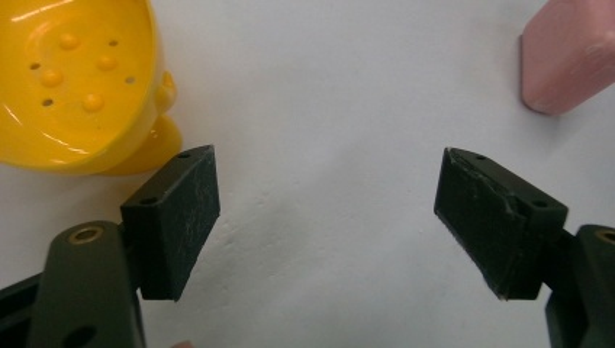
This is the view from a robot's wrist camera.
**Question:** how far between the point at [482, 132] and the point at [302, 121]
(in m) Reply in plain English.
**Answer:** The point at [482, 132] and the point at [302, 121] sit about 0.106m from each other.

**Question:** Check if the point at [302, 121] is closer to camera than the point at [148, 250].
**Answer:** no

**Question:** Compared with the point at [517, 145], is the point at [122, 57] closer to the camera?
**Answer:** yes

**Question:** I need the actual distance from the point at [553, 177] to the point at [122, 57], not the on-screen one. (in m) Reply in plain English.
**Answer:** Measured in 3D, the distance from the point at [553, 177] to the point at [122, 57] is 0.228m.

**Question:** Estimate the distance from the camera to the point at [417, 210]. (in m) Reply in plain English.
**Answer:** Relative to the camera, the point at [417, 210] sits at a depth of 0.156m.

